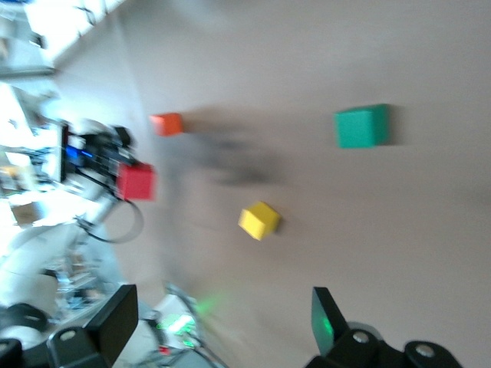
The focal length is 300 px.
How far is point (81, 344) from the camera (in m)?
0.102
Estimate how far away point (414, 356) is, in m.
0.093
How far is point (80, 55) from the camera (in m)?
1.023
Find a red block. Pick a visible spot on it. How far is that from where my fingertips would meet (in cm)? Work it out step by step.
Where the fingertips would meet: pixel (227, 293), depth ≈ 16.4 cm
Red block: pixel (167, 124), depth ≈ 71.8 cm
Forward = object depth - fingertip depth = 71.8 - 16.4 = 55.4 cm
Right of the fingertips ≈ -18.2 cm
Down from the fingertips ≈ -20.7 cm
Total distance = √(forward² + right² + down²) = √(55.4² + (-18.2)² + (-20.7)²) = 61.9 cm
